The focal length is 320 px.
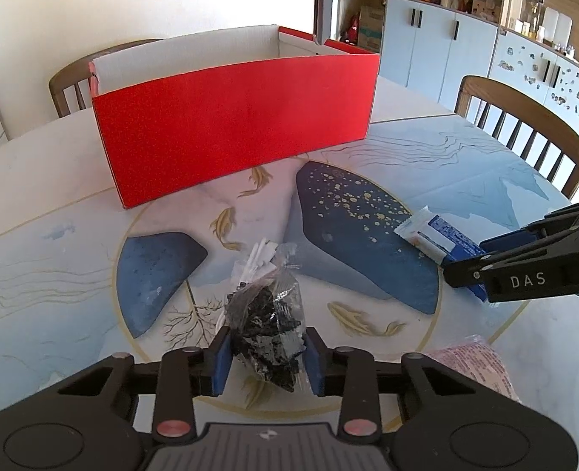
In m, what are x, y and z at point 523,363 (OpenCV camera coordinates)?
(0.167, 0.085, 0.166)

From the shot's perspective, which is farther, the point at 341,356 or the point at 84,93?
the point at 84,93

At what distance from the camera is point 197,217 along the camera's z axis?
9.91 inches

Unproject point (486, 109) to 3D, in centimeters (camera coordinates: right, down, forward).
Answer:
(58.7, -38.0, 76.2)

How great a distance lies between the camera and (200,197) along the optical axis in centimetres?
27.0

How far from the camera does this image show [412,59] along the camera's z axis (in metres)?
2.037

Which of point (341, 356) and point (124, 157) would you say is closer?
point (341, 356)

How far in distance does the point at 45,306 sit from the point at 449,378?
247 millimetres

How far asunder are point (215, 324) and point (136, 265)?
3.12 inches

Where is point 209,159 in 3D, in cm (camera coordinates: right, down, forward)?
(-7.0, -6.8, 27.1)

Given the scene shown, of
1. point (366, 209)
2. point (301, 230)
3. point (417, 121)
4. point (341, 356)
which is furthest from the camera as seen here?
point (417, 121)

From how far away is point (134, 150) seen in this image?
0.224 metres

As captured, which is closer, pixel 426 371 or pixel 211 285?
pixel 426 371

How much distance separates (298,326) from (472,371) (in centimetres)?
9.1

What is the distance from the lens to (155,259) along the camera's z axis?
217mm

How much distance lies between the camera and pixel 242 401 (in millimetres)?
150

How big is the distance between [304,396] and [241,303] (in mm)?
63

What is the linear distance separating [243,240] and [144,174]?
10.3 cm

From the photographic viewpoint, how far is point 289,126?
0.968 ft

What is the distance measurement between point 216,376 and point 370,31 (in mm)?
2909

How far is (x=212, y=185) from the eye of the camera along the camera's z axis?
283mm

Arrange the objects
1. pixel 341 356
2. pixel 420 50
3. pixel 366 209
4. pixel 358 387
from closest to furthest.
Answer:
pixel 358 387 → pixel 341 356 → pixel 366 209 → pixel 420 50

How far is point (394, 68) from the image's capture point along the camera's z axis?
7.351 ft
